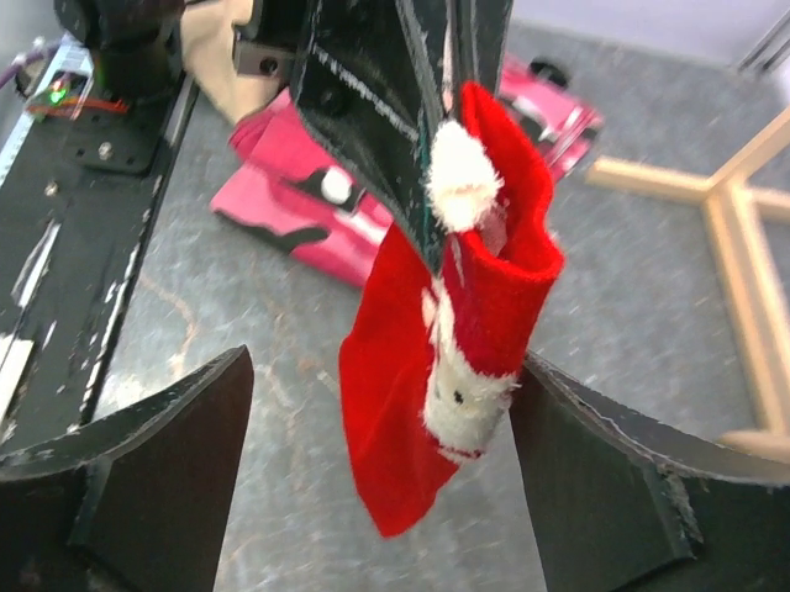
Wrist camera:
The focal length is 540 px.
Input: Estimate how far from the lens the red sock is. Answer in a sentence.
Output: Seen from the camera, the red sock lies at a depth of 12.9 cm.
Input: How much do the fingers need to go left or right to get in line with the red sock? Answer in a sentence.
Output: I need to move sideways to line up with the red sock, and the move is 1.7 cm right.
